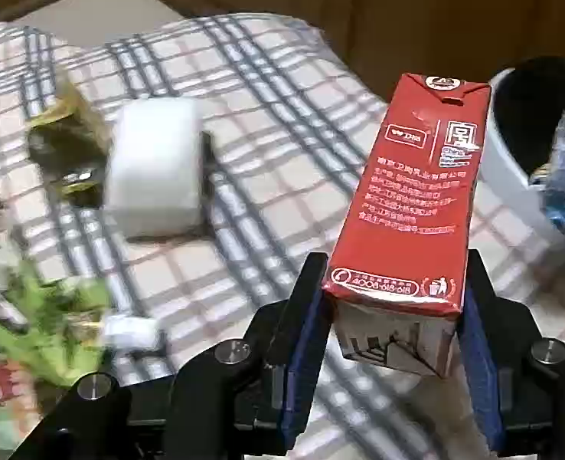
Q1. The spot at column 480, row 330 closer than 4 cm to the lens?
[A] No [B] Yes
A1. A

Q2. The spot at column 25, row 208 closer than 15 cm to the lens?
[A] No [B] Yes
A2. A

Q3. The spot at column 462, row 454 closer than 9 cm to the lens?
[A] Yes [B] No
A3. B

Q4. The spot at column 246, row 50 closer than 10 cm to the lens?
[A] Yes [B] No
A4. B

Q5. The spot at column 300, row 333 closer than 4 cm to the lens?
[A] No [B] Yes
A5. A

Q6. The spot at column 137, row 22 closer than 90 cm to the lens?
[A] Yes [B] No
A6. B

